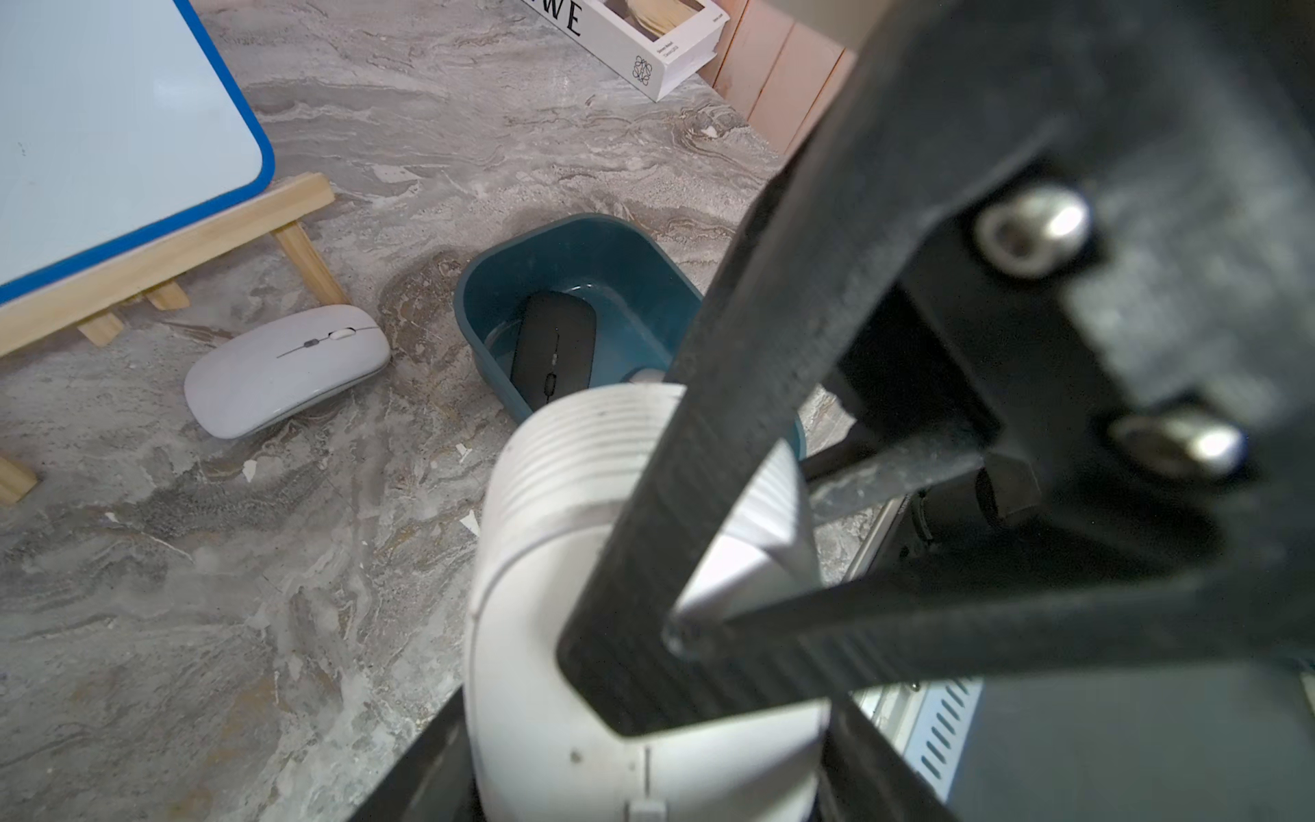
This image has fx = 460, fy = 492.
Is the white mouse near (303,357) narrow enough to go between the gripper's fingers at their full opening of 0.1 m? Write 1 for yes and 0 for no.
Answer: 1
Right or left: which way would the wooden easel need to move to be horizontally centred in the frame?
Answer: Right.
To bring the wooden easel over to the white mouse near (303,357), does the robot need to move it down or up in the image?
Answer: Down.
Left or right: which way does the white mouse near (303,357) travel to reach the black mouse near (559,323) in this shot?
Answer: Right.
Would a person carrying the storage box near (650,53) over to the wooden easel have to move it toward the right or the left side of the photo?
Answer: Left.
